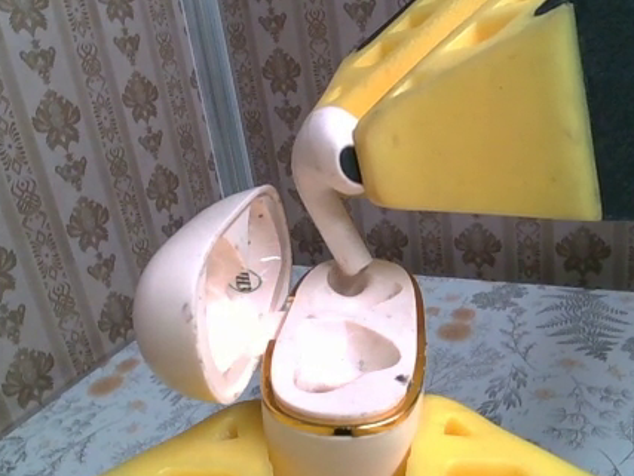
Based on this photo, what's the distance between the earbud at (325, 163) and the point at (336, 344)? Round it. Tell me briefly. Just about 3 cm.
Based on this photo, what's the distance between the point at (276, 309) and the point at (573, 71)? Round it. Tell me briefly. Just about 6 cm.
Based on this photo, what's the distance between the point at (581, 200) and the point at (259, 278)? Round it. Tell me briefly. Just about 5 cm.
Based on this photo, what's the distance between the point at (192, 141) and the point at (450, 319)? Round it. Tell me briefly. Just about 48 cm.
Tell me if the point at (276, 309) is farther away than the point at (450, 319). Write 1 for yes and 0 for no. 0
Tell me the distance from the viewpoint to the earbud at (325, 163). Round it. Tell me briefly. About 10 cm.
